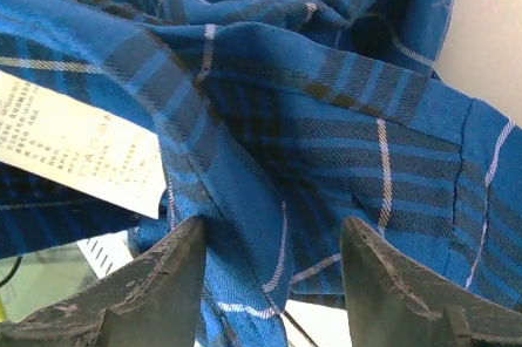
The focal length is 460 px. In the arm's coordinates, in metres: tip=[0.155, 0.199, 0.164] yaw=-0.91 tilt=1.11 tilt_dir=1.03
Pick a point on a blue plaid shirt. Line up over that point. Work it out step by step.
Blue plaid shirt: at (276, 63)
Spot straight below the gripper: (272, 223)
Gap right in the picture ≈ 0.002 m
Gap up in the picture ≈ 0.053 m
Picture right, in the arm's axes = (cos(yaw), sin(yaw)) = (cos(-0.91), sin(-0.91)) = (0.614, -0.790)
Picture up, in the arm's axes = (-sin(yaw), cos(yaw)) = (0.790, 0.614)
Move = gap right * picture right + gap up * picture up = 0.002 * (0.614, -0.790) + 0.053 * (0.790, 0.614) = (0.043, 0.031) m
Target = tip + move = (0.155, 0.199) + (0.043, 0.031) = (0.198, 0.230) m
Length of the move = sqrt(0.043^2 + 0.031^2) = 0.053 m
Lined up before the move (within 0.02 m)? 0.053 >= 0.02, so no
